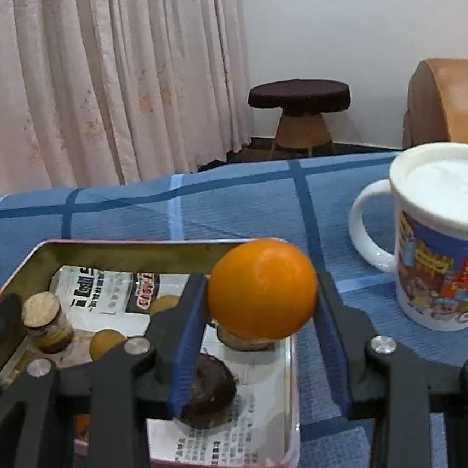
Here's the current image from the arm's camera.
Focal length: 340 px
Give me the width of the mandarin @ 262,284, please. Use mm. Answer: around 35 mm
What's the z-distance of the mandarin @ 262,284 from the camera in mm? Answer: around 100 mm
